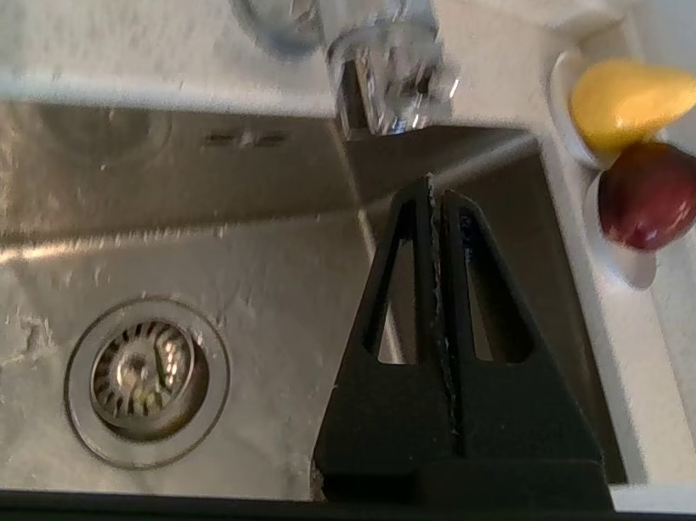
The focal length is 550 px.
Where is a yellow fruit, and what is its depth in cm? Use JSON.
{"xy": [634, 95], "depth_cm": 42.1}
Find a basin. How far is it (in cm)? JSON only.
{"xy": [37, 221], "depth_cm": 32.4}
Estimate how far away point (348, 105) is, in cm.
21.1
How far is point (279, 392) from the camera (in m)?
0.463
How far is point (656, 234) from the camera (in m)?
0.416
